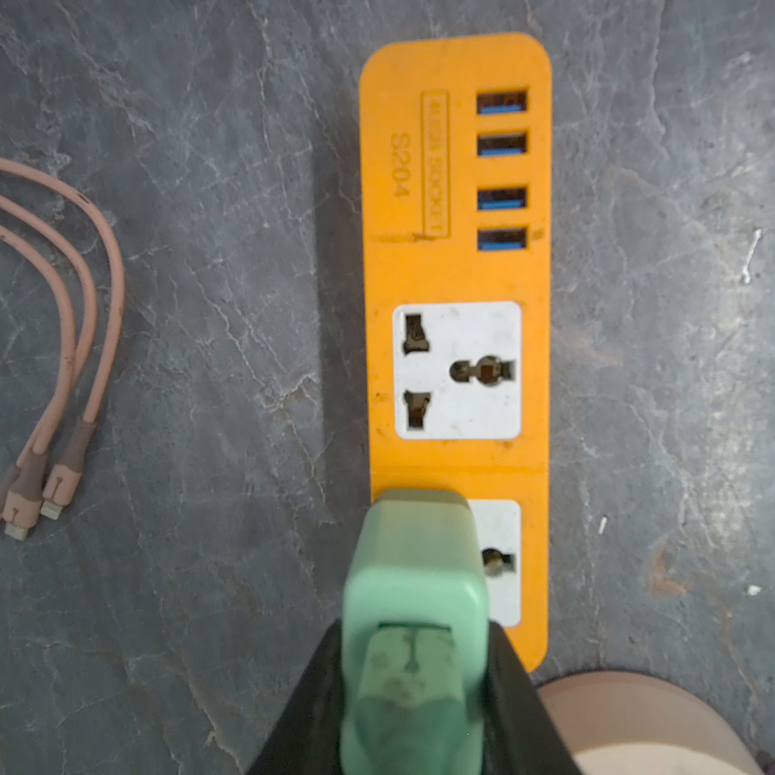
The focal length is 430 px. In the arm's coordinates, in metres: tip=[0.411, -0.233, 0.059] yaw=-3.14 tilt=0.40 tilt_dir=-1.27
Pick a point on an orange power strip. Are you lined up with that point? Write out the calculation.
Orange power strip: at (457, 268)
Where the gripper would land: (431, 534)
Offset right in the image ≈ 0.009 m
Offset up in the image ≈ 0.079 m
Image right, in the arm's axes = (cos(yaw), sin(yaw)) = (cos(-3.14), sin(-3.14)) = (-1.000, -0.002)
Image up, in the arm's axes = (-sin(yaw), cos(yaw)) = (0.002, -1.000)
Move = offset right × image right + offset up × image up = 0.009 × (-1.000, -0.002) + 0.079 × (0.002, -1.000) = (-0.009, -0.079) m
Goal = tip + move = (0.411, -0.233) + (-0.009, -0.079) = (0.402, -0.312) m
Length of the move = √((-0.009)² + (-0.079)²) = 0.080 m
Lined up (within 0.02 m)? 0.080 ≥ 0.02, so no
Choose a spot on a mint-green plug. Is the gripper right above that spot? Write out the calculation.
Mint-green plug: at (414, 557)
Where the gripper would land: (431, 534)
Offset right in the image ≈ 0.002 m
Offset up in the image ≈ 0.024 m, ignoring height (the point only appears below the landing spot because of the viewpoint)
Image right, in the arm's axes = (cos(yaw), sin(yaw)) = (cos(-3.14), sin(-3.14)) = (-1.000, -0.002)
Image up, in the arm's axes = (-sin(yaw), cos(yaw)) = (0.002, -1.000)
Move = offset right × image right + offset up × image up = 0.002 × (-1.000, -0.002) + 0.024 × (0.002, -1.000) = (-0.002, -0.024) m
Goal = tip + move = (0.411, -0.233) + (-0.002, -0.024) = (0.409, -0.257) m
Length of the move = √((-0.002)² + (-0.024)²) = 0.024 m
Lined up (within 0.02 m)? 0.024 ≥ 0.02, so no
